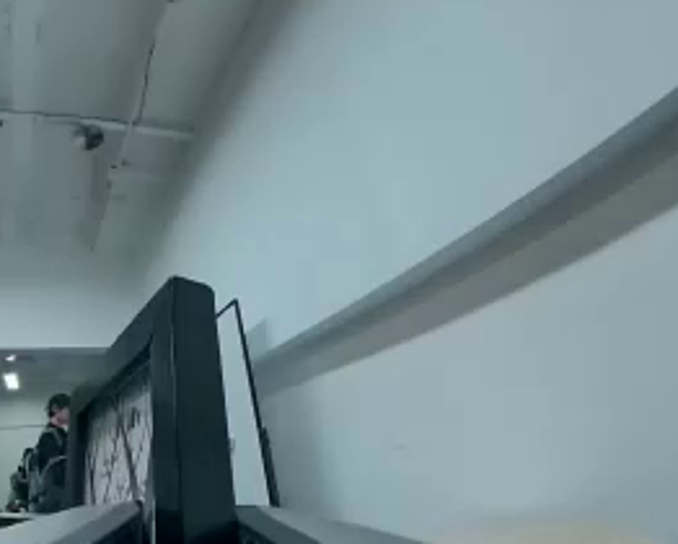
Give an estimate of the distance between the spot at pixel <63, 156> and the spot at pixel <89, 190>. (in meters)

0.47 metres

Can you tell if the spot at pixel <58, 288> is closer to the camera than the spot at pixel <63, 156>? Reply YES or NO.

NO

Say the depth of the spot at pixel <104, 309>. (in meters)

3.20 metres

